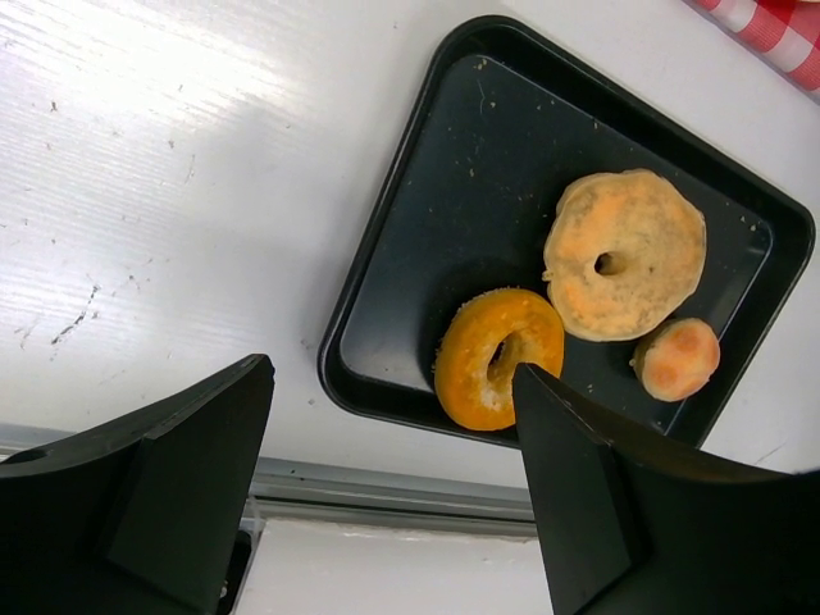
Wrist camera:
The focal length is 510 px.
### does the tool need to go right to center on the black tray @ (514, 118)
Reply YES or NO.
YES.

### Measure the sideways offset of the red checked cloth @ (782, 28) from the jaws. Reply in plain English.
Around 9.6 inches right.

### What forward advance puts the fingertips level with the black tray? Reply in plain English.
7.9 inches.

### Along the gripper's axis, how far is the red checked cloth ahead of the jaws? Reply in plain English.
10.4 inches from the fingertips.

